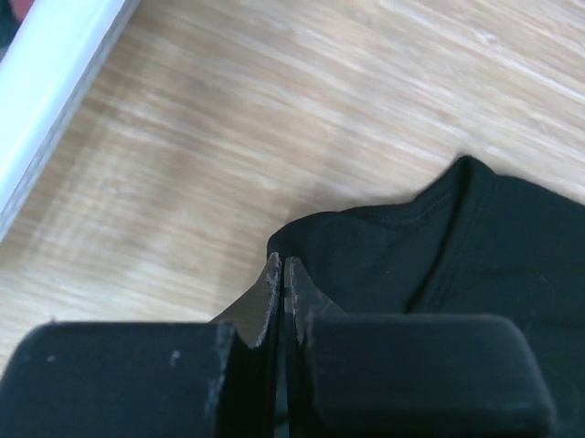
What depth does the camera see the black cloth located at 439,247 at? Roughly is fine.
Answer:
It's about 202 mm away.
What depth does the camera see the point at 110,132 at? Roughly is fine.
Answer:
It's about 176 mm away.
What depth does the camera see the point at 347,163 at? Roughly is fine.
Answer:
It's about 191 mm away.
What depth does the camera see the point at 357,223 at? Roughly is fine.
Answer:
It's about 193 mm away.
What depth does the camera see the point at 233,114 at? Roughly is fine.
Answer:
It's about 181 mm away.
